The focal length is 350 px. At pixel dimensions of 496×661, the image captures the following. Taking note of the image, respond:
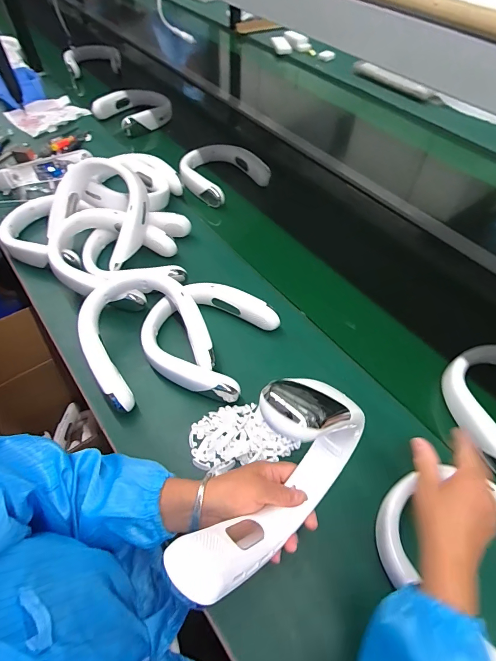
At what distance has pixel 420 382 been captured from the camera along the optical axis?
2.056 ft

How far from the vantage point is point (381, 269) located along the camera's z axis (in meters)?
1.889

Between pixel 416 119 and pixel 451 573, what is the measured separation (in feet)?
5.396

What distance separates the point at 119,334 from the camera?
24.27 inches

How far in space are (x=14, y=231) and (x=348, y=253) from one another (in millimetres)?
1638

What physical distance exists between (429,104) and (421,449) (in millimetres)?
1429

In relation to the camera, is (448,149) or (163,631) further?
(448,149)

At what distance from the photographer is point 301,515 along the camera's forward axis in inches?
15.62

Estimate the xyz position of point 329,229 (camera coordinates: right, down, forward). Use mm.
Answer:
(448, -555, 1931)

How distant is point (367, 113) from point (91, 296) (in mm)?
1584

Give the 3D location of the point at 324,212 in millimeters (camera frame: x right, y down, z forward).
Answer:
(408, -630, 1890)

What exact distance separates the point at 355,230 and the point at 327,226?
5.91 inches

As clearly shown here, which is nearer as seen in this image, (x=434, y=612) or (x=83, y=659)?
(x=83, y=659)

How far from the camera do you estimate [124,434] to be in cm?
52.7

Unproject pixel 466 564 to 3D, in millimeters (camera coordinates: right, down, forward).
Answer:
(191, 204, 308)

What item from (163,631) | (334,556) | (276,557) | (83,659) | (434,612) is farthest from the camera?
(334,556)

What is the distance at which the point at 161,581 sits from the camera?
1.657 ft

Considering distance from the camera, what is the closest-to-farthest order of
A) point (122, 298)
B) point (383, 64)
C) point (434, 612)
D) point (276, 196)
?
point (434, 612)
point (122, 298)
point (383, 64)
point (276, 196)

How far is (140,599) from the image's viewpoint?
45.3 cm

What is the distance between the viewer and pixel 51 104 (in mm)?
998

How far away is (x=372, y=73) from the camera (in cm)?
139.2

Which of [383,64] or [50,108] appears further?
[383,64]

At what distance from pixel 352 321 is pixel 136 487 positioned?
47.7 centimetres
